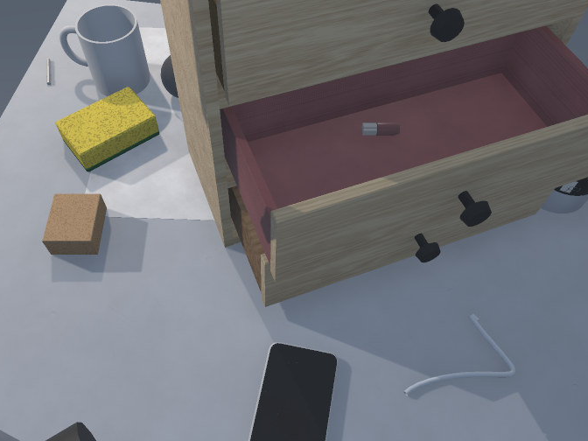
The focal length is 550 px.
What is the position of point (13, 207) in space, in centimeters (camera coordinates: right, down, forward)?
(-35.6, -1.6, 68.6)

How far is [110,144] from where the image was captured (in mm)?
711

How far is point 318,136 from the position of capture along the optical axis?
596mm

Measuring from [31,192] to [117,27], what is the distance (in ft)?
0.888

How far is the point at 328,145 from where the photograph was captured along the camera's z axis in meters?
0.590

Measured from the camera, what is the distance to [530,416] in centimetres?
57.3

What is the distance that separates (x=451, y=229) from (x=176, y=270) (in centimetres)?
32.7

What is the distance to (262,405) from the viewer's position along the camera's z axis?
22.00 inches

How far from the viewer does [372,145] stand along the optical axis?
59.2 cm

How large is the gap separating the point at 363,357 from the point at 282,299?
10.9cm

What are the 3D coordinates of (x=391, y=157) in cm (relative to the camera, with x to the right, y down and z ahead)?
(10.4, -6.8, 58.5)

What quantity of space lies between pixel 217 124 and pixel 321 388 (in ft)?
0.957

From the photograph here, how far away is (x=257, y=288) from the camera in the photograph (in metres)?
0.639

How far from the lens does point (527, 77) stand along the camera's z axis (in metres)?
0.624

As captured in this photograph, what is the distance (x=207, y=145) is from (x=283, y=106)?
0.303ft

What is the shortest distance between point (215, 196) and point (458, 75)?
313 millimetres

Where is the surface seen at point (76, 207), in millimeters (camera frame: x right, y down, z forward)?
(-261, -15, 651)

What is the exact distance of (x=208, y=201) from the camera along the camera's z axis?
2.262 feet
